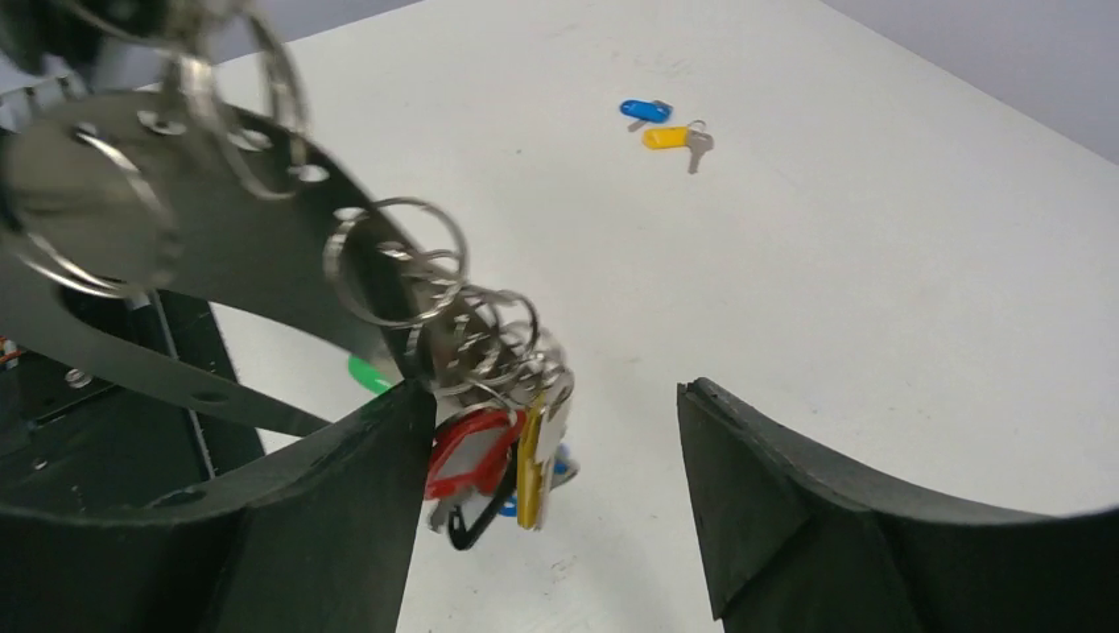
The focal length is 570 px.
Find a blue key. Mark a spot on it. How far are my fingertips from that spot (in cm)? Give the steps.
Where the fingertips would meet: pixel (555, 389), depth ≈ 14.9 cm
Blue key: pixel (651, 111), depth ≈ 53.3 cm
Forward = object depth − fingertip depth = 53.3 − 14.9 = 38.4 cm
Right of the fingertips ≈ 8.6 cm
Down from the fingertips ≈ -21.5 cm
Distance = √(forward² + right² + down²) = √(38.4² + 8.6² + (-21.5)²) = 44.8 cm
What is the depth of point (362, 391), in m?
0.372
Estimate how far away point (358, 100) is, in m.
0.552
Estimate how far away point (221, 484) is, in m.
0.080
